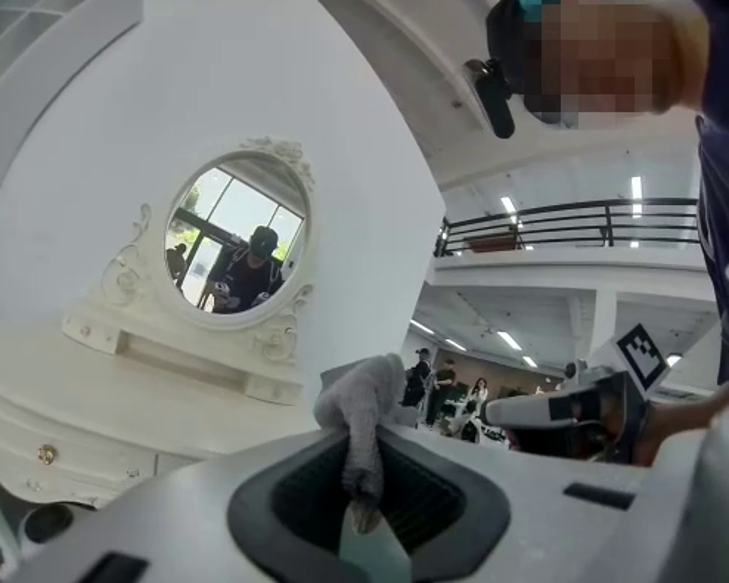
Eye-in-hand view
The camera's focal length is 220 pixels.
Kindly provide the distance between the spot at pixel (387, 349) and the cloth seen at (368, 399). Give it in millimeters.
1019
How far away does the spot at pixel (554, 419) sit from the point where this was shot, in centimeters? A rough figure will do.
13
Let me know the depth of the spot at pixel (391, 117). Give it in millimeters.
1069
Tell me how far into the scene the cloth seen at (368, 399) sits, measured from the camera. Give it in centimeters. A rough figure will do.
9
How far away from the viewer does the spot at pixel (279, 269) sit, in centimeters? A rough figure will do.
77
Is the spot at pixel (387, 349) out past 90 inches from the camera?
No
